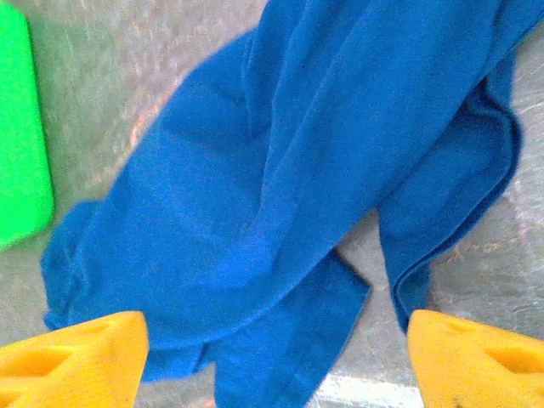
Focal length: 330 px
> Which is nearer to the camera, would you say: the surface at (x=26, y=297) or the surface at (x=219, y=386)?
the surface at (x=219, y=386)
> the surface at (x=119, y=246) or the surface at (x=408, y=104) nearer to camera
the surface at (x=408, y=104)
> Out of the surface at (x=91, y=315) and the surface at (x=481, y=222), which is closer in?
the surface at (x=481, y=222)
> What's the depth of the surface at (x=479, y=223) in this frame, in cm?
18.0 cm
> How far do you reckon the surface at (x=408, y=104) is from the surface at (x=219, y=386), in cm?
23.9 cm
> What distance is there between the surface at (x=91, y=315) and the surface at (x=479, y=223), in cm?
33.5 cm
